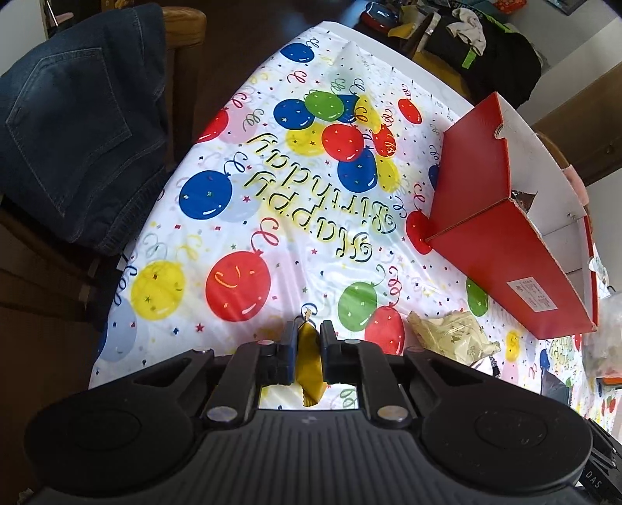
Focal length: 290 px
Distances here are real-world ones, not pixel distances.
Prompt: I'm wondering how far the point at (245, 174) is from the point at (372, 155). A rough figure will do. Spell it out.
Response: thirteen centimetres

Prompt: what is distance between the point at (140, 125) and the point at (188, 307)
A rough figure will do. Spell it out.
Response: twenty-nine centimetres

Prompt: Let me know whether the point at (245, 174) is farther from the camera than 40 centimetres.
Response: no

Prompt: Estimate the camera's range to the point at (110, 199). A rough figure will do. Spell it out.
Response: thirty-two centimetres

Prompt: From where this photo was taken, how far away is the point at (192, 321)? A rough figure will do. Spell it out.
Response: eighteen centimetres

